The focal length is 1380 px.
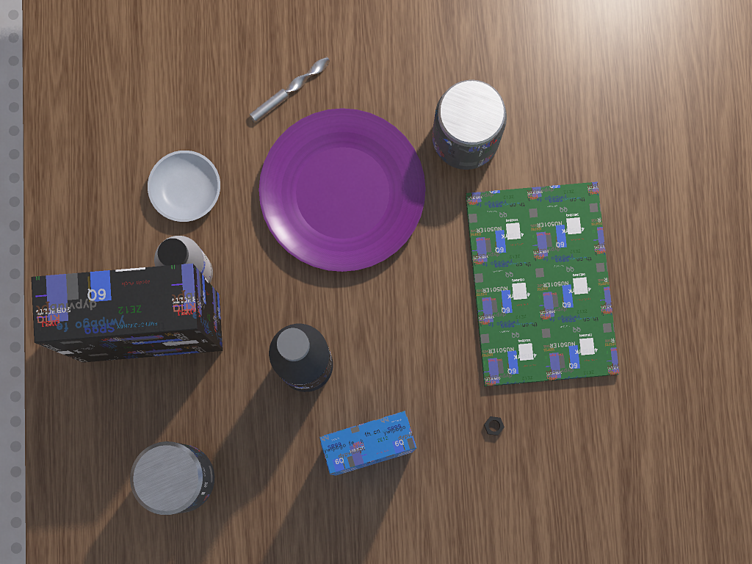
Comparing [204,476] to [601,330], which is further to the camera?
[601,330]

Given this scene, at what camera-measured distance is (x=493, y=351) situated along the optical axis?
1512 millimetres

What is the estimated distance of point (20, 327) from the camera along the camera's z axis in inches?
88.62

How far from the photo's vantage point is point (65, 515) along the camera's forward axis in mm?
1502

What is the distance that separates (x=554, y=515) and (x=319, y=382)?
0.979 feet

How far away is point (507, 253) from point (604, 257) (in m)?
0.106

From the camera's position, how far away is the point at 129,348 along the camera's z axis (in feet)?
4.683

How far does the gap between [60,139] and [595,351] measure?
25.39 inches

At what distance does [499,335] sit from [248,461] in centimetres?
30.7

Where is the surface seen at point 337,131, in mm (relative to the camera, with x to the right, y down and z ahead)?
(-43, -169, 1552)

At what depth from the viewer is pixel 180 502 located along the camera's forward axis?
139.5 cm

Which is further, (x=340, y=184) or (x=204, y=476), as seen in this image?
(x=340, y=184)

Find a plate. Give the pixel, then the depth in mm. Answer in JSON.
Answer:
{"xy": [342, 189], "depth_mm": 1550}

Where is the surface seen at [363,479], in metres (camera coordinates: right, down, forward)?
(-0.014, 0.216, 1.507)

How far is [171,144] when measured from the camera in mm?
1562

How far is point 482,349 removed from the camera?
1513 millimetres

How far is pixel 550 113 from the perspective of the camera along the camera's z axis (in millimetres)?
1566
